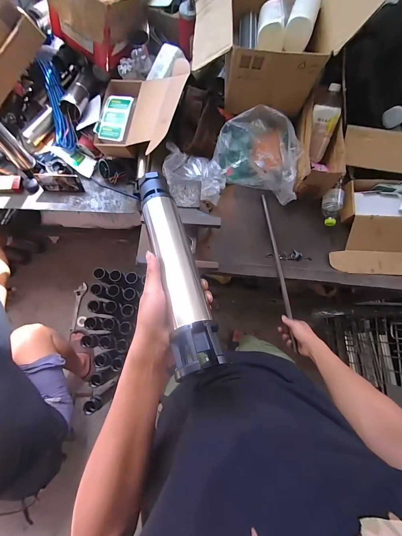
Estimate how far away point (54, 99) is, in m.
0.90
